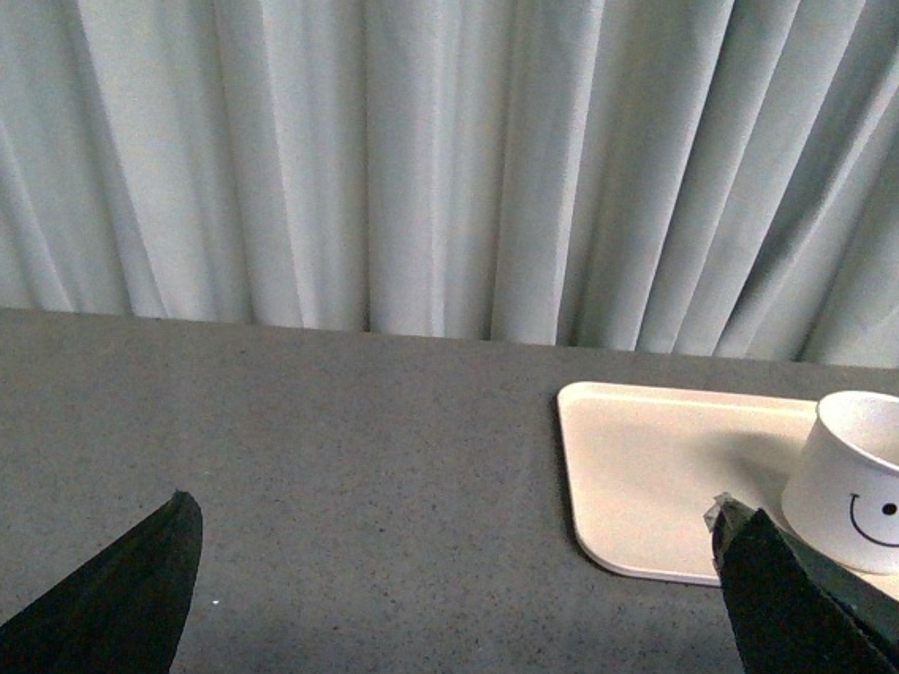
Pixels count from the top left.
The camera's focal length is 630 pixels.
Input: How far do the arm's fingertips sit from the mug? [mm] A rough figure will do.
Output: Roughly 372 mm.
